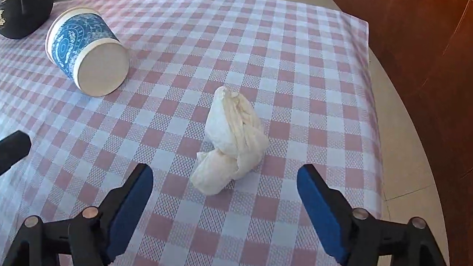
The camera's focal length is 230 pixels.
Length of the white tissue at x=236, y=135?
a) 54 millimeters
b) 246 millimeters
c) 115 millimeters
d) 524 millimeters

a) 54 millimeters

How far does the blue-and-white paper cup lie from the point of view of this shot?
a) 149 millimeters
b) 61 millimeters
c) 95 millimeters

a) 149 millimeters

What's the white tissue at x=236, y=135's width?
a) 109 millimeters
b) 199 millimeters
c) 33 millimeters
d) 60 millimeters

c) 33 millimeters

